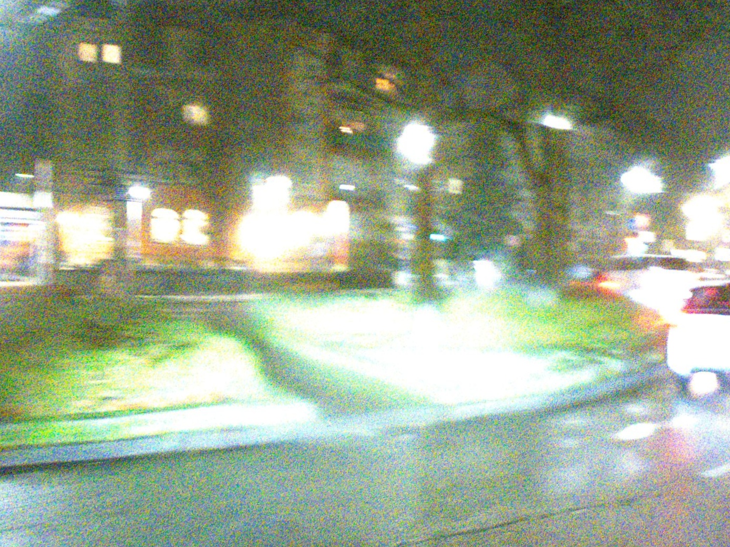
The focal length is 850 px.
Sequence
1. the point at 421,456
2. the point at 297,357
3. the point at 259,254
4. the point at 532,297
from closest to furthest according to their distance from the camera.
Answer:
the point at 421,456, the point at 297,357, the point at 532,297, the point at 259,254

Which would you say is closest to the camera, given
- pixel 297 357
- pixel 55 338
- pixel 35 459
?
pixel 35 459

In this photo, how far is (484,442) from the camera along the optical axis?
7.49 metres

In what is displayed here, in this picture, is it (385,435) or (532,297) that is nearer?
(385,435)

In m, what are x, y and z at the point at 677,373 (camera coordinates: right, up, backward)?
(4.10, -1.25, -10.94)

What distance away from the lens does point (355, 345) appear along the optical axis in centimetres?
1261

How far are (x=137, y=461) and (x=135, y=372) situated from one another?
3.00 feet

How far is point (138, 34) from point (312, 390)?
13.6 feet

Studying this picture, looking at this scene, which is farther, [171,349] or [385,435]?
[171,349]

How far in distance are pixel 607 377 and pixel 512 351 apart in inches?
75.9

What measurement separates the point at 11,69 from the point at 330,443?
6.07 metres

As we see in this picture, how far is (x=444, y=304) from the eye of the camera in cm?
1577

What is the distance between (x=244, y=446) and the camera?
291 inches

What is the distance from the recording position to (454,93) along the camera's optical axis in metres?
10.8

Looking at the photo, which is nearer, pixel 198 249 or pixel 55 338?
pixel 55 338

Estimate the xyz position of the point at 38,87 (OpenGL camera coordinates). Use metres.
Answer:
(-3.81, 2.08, -10.19)

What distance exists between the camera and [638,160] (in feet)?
64.9

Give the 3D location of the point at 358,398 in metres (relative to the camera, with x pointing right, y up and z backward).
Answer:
(-0.06, -1.27, -9.02)

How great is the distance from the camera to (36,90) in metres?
10.2

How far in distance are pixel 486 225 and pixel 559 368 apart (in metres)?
57.8

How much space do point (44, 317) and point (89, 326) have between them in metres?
0.76

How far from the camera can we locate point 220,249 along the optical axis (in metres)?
57.4

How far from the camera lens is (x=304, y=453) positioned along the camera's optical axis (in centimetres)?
766
